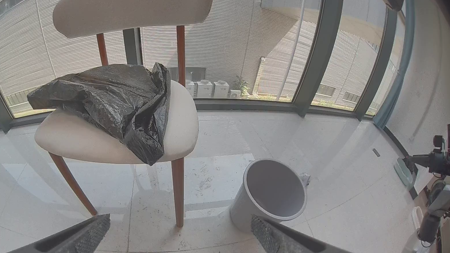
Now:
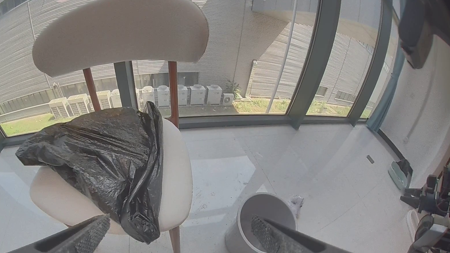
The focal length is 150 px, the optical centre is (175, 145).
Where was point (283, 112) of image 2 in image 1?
[289, 100]
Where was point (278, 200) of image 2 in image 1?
[286, 168]
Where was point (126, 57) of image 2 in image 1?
[136, 23]
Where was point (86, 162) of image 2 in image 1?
[96, 91]
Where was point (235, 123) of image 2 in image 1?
[242, 107]
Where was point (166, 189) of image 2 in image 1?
[172, 123]
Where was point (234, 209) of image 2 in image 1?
[240, 181]
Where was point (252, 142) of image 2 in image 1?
[258, 125]
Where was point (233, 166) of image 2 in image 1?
[239, 145]
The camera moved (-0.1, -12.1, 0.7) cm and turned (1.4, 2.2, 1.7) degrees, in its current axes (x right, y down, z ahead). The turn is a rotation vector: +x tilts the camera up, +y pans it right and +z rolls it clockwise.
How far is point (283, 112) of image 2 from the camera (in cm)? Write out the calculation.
Match in image 1: (289, 100)
Lens distortion: too large to triangulate
Depth ≈ 125.3 cm
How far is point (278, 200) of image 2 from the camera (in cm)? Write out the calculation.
Match in image 1: (286, 168)
Lens distortion: too large to triangulate
Depth ≈ 45.8 cm
